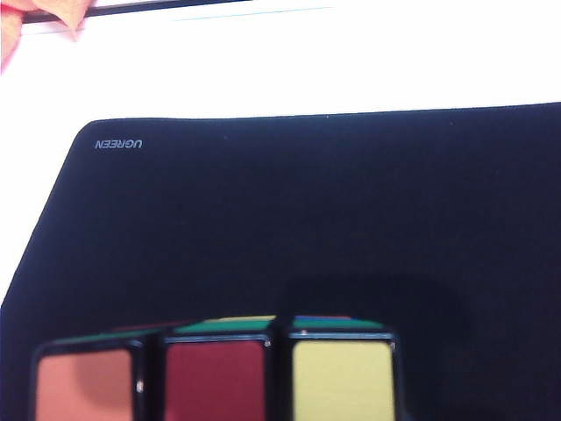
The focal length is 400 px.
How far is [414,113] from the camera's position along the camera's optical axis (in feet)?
0.74

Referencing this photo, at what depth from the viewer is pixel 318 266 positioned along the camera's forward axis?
199 mm

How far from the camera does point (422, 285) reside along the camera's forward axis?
0.18 m

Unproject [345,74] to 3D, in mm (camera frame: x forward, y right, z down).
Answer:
(254, 38, -85)

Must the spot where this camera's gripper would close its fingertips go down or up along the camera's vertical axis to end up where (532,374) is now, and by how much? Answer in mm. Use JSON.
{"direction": "down", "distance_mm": 28}

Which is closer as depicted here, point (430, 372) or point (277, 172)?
point (430, 372)

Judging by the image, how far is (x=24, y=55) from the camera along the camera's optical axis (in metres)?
0.35

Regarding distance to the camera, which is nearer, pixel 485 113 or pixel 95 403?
pixel 95 403

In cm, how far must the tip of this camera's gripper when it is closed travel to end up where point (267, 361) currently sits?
3.3

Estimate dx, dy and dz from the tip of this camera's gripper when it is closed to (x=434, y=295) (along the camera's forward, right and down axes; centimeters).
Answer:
(8.4, 7.6, 0.1)

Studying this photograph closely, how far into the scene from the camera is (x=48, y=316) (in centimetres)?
22.3

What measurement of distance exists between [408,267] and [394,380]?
129mm

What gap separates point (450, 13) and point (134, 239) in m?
0.24

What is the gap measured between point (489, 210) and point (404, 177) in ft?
0.14

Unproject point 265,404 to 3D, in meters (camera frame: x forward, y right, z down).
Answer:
(0.064, -0.003, 0.031)

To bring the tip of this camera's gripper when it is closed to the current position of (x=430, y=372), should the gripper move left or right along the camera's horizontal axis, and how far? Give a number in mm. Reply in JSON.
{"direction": "right", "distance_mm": 69}

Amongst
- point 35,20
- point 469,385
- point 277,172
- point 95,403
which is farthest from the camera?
point 35,20

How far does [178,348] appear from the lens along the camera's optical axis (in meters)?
0.07

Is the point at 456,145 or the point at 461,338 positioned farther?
the point at 456,145

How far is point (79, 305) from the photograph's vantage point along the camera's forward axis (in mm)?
221

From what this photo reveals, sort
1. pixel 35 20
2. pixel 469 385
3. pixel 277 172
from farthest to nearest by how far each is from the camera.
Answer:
pixel 35 20 → pixel 277 172 → pixel 469 385

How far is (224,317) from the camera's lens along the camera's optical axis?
0.651 ft

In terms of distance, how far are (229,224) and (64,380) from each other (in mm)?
158

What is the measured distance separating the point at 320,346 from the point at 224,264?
150mm

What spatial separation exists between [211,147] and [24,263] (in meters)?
0.13

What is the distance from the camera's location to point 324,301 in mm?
190

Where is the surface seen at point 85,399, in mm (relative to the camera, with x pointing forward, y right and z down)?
(65, -33, 31)
